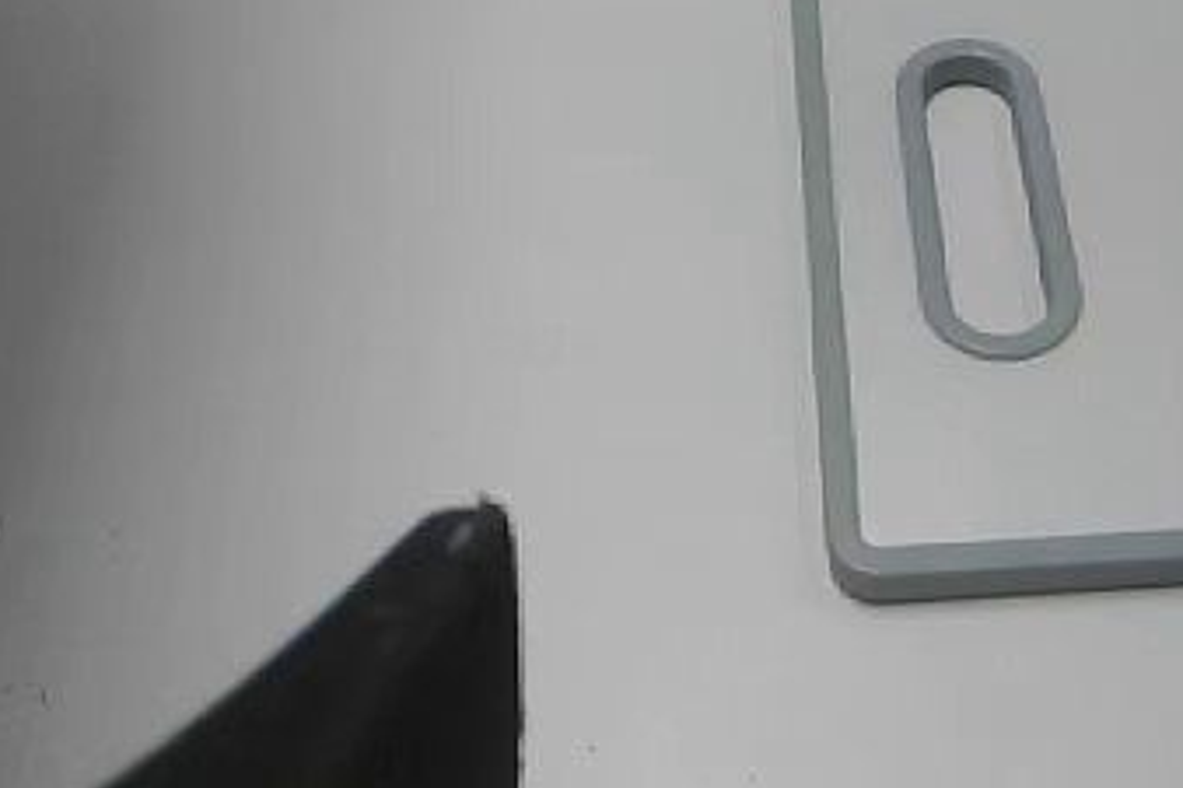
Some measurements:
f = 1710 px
Input: Suppose a robot must pull the handle, not push it, so it ends up further off-centre in the image. Which side of the handle should the gripper hold, left or right?
Output: right
Input: Is a small rightward camera yaw a good way to centre the cutting board at column 1167, row 288?
Output: yes
Input: If the camera panned left, would the handle's distance from the centre of the view grow?
Output: yes
